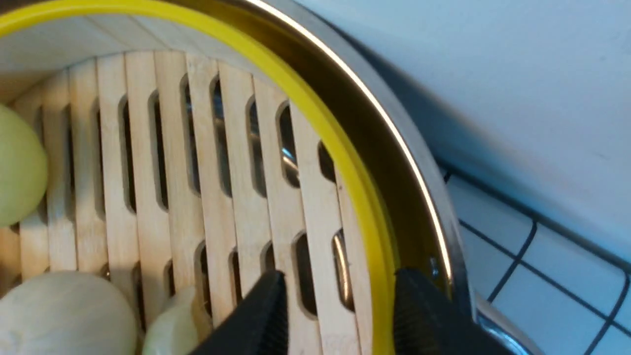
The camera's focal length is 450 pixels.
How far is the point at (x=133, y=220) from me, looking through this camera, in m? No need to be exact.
about 0.18 metres
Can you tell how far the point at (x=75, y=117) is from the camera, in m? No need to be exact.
about 0.19 metres
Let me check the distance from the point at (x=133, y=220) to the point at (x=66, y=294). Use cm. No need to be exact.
about 4 centimetres
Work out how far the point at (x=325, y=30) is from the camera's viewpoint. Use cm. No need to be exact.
about 16 centimetres
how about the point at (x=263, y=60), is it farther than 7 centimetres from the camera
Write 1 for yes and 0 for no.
1
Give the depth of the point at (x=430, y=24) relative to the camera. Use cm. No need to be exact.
about 13 centimetres
